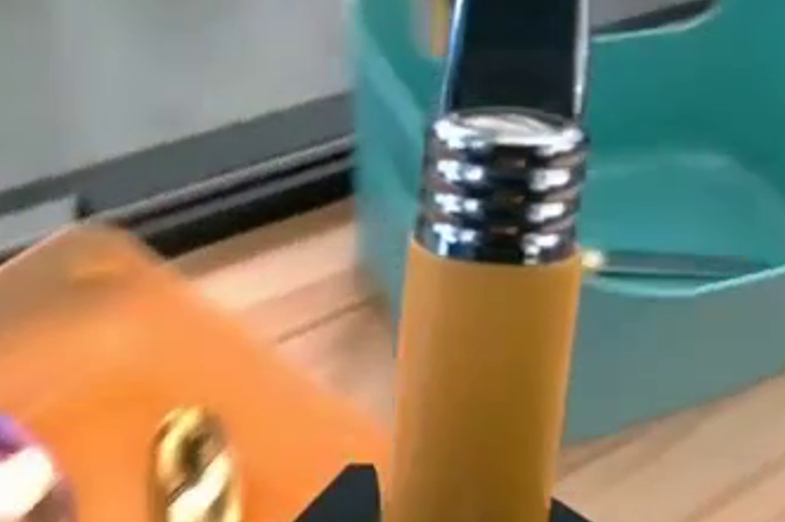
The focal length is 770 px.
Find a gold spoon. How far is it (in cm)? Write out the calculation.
Pixel: (195, 466)
Edge pixels: (152, 506), (239, 496)
Apparent size = sqrt((239 - 152)**2 + (506 - 496)**2) = 88 px
Actual size ~ 3.0 cm
Depth = focal length * actual size / apparent size = 770 * 3.0 / 88 = 26.2 cm
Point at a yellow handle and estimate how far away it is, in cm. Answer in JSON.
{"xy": [488, 312], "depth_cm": 6.6}
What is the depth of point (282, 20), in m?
2.018
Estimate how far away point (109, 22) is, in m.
1.912
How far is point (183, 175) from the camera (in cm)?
36.1
